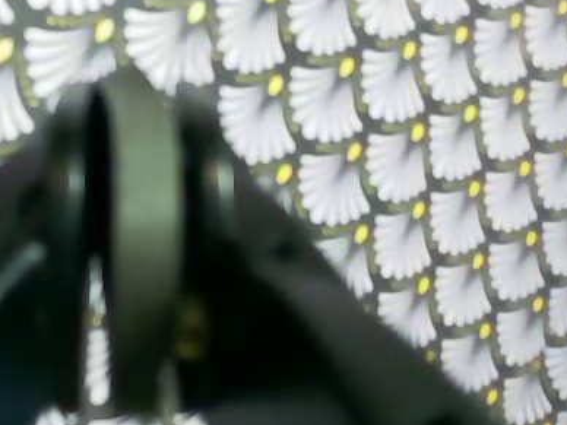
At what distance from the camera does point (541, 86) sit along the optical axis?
1.031 ft

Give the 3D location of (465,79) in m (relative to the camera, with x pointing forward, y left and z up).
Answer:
(0.288, -0.060, 0.046)

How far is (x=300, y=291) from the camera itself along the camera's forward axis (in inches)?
3.35

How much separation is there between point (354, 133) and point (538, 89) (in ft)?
0.300

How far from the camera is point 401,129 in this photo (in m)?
0.271

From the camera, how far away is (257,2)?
8.99 inches

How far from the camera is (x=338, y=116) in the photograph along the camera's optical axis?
253 millimetres

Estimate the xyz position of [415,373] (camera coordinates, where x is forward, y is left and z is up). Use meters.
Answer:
(0.076, -0.011, -0.014)

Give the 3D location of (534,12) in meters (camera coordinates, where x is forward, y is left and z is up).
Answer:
(0.307, -0.087, 0.073)

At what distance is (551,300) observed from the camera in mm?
332

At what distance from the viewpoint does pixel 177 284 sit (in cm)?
9.7

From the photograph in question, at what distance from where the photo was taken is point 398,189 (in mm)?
274

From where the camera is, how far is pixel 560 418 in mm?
344
